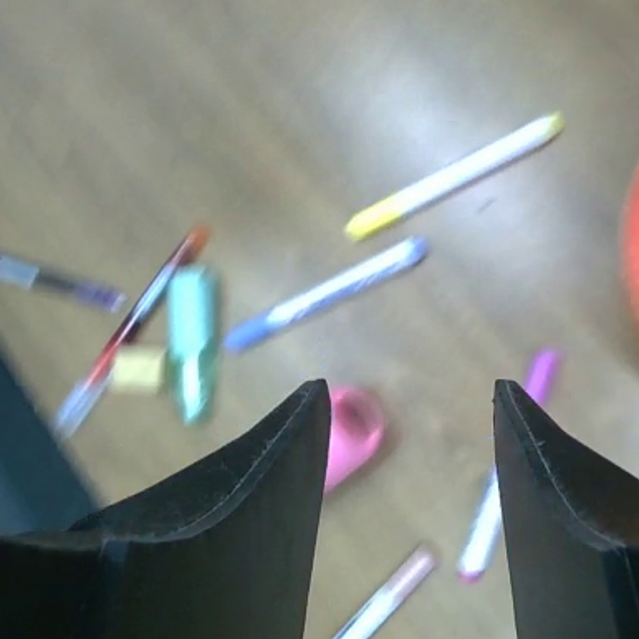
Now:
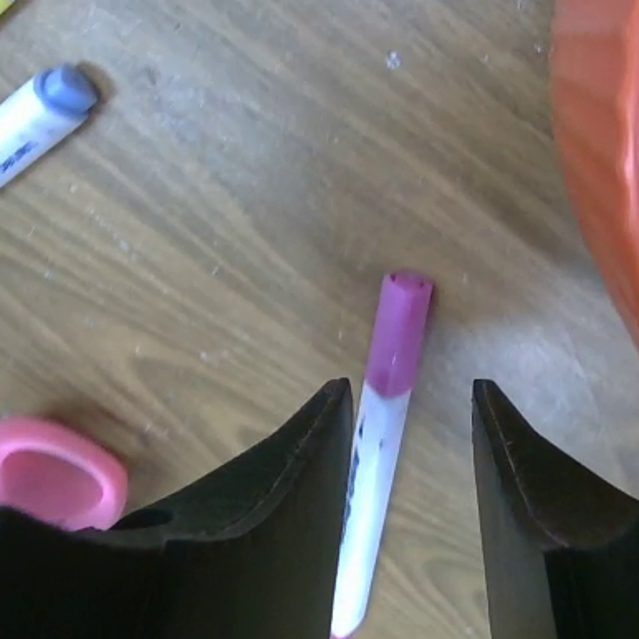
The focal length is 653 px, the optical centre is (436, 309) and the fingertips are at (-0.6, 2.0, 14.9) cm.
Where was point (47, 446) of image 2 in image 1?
[355, 401]
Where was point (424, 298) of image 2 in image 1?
[557, 362]
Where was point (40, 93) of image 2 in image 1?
[402, 249]
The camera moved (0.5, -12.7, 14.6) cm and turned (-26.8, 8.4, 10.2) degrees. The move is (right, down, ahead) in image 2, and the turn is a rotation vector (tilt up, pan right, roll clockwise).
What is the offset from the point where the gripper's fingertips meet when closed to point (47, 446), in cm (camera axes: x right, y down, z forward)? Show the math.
Same point in image 1: (355, 401)
Lens distortion: small
With the camera's turn undone = (355, 401) rotated by (26.8, -8.4, -10.2) degrees = (239, 110)
Disparity in y = 110 - 446 = -336 px
Pixels from centre = 110 - 309 = -199 px
Depth = (focal length * move down - pixels from centre * move ahead) / disparity = (653 * (-12.7) - (-199) * 14.6) / (-336) = (-8293.1 - (-2905.4)) / (-336) = -5387.7 / (-336) = 16.0 cm
Right of the camera ≈ -9.7 cm
Down from the camera ≈ 3.4 cm
Offset = (right, down, depth) - fingertips = (-9.7, 3.4, 16.0) - (-0.6, 2.0, 14.9) = (-9.1, 1.4, 1.1) cm
Between the fingers? no
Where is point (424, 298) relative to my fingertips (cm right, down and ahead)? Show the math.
Same point in image 1: (557, 362)
Lens distortion: small
With the camera's turn undone = (557, 362) rotated by (26.8, -8.4, -10.2) degrees = (444, 30)
Disparity in y = 30 - 298 = -268 px
Pixels from centre = 30 - 309 = -279 px
Depth = (focal length * move down - pixels from centre * move ahead) / disparity = (653 * (-12.7) - (-279) * 14.6) / (-268) = (-8293.1 - (-4073.4)) / (-268) = -4219.7 / (-268) = 15.7 cm
Right of the camera = (x - centre x) * depth / focal length = (424 - 436) * 15.7 / 653 = -0.3 cm
Down from the camera = (y - centre y) * depth / focal length = (298 - 309) * 15.7 / 653 = -0.3 cm
Offset = (right, down, depth) - fingertips = (-0.3, -0.3, 15.7) - (-0.6, 2.0, 14.9) = (0.3, -2.3, 0.8) cm
Between the fingers? no
